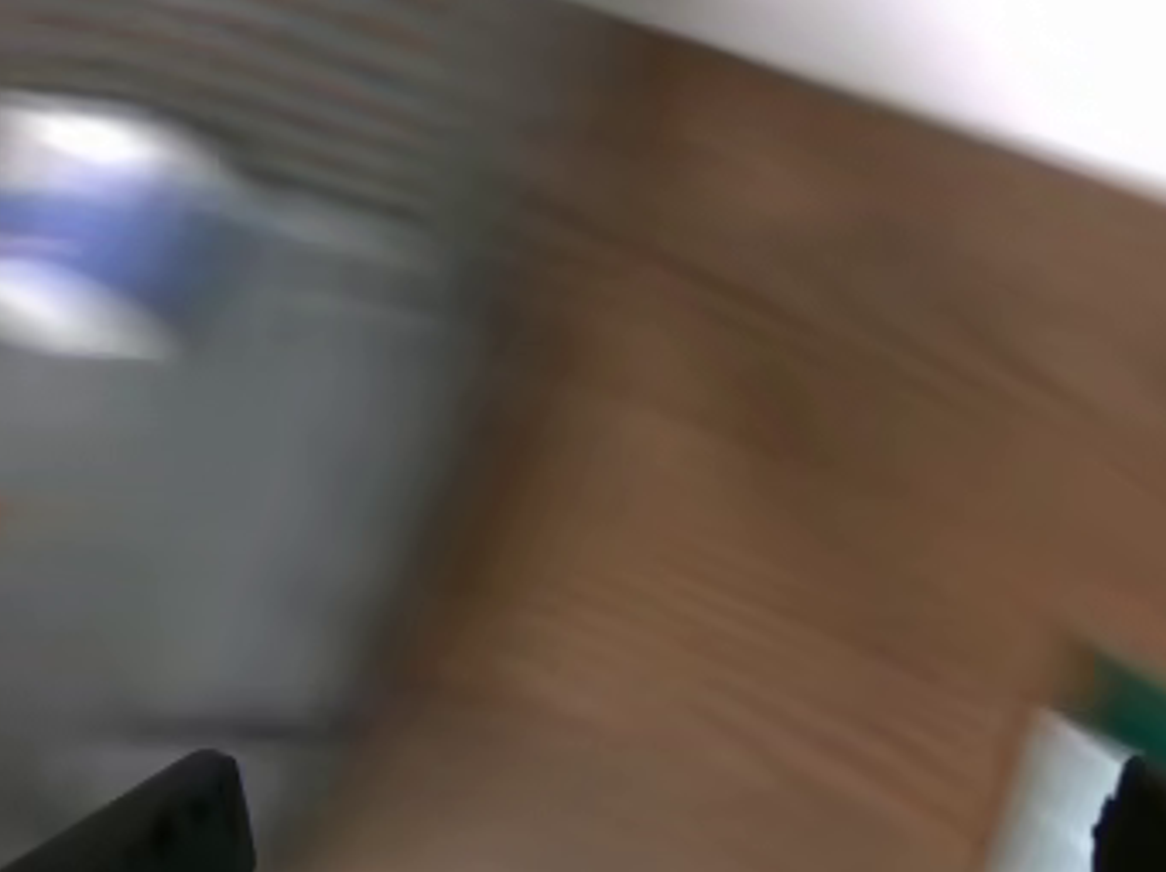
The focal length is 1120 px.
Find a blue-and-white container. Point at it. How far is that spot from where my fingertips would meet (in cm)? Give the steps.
Where the fingertips would meet: pixel (653, 815), depth ~ 9.5 cm
Blue-and-white container: pixel (66, 237), depth ~ 43.3 cm
Forward = object depth - fingertip depth = 43.3 - 9.5 = 33.8 cm
Right of the fingertips ~ -23.4 cm
Down from the fingertips ~ -10.6 cm
Straight-line distance = sqrt(forward**2 + right**2 + down**2) = sqrt(33.8**2 + (-23.4)**2 + (-10.6)**2) = 42.5 cm
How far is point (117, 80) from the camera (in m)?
0.475
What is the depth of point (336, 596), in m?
0.467
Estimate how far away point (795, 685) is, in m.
0.491
